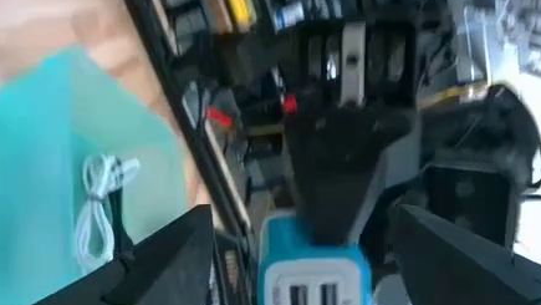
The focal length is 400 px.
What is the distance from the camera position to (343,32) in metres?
0.184

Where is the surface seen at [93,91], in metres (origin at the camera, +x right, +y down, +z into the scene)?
(-0.147, -0.051, 0.339)

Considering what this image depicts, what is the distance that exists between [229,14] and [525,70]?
3019mm

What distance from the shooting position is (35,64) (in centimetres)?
35.1

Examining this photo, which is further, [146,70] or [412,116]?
[146,70]

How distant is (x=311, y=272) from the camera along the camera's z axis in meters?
0.114

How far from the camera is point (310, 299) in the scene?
115 millimetres

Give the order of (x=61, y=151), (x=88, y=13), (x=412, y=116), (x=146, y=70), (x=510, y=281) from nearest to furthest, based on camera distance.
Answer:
(x=510, y=281)
(x=412, y=116)
(x=61, y=151)
(x=88, y=13)
(x=146, y=70)

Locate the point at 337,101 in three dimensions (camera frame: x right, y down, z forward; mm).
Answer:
(31, -24, 189)

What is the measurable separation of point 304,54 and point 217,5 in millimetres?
1556

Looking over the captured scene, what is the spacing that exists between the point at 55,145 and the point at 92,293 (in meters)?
0.225

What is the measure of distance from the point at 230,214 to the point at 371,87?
1.975ft

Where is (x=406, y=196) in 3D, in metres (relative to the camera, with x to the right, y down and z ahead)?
(0.067, 0.022, 0.201)

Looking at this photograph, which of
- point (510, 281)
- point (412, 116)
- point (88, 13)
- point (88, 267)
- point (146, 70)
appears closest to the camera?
point (510, 281)

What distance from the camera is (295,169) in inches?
5.91

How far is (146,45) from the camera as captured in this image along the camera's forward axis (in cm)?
62.2

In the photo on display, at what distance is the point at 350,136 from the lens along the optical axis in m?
0.166

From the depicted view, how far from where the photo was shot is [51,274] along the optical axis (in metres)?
0.226

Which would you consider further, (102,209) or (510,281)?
(102,209)

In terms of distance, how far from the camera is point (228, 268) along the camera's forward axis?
1.874 feet

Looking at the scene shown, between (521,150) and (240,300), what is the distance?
444 mm

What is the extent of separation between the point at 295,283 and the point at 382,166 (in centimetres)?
6.5
